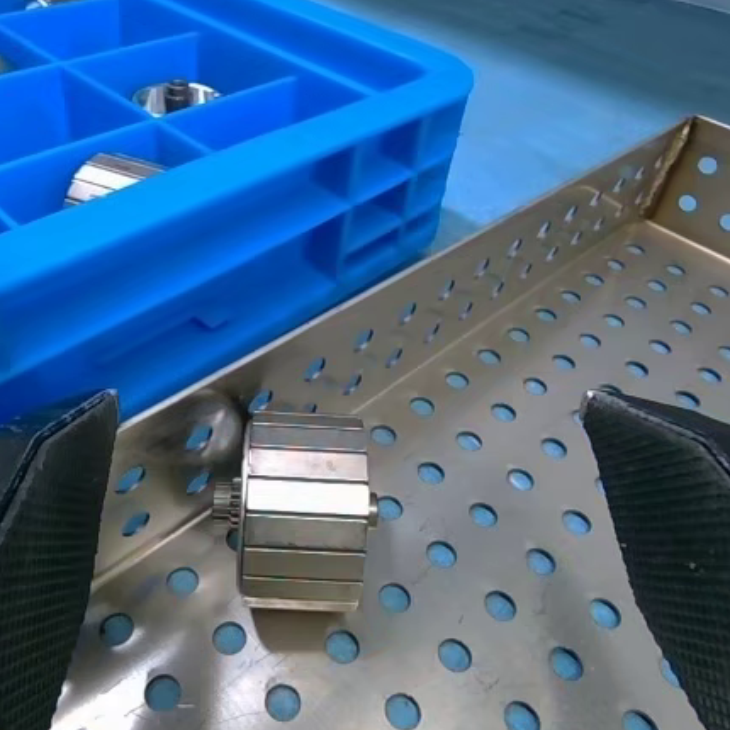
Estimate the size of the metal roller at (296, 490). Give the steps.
Physical size ≈ 3.5 cm
Edge pixels: (290, 608), (300, 414)
Size in the image = √((300 − 290)² + (608 − 414)²) = 194 px
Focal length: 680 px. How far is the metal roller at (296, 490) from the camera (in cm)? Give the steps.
Depth = focal length × physical size / size in the image = 680 × 3.5 / 194 = 12.3 cm
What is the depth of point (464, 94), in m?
0.18
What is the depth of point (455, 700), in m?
0.12
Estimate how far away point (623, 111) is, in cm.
31.0
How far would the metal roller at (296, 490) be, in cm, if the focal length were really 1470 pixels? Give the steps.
Depth = focal length × physical size / size in the image = 1470 × 3.5 / 194 = 26.5 cm
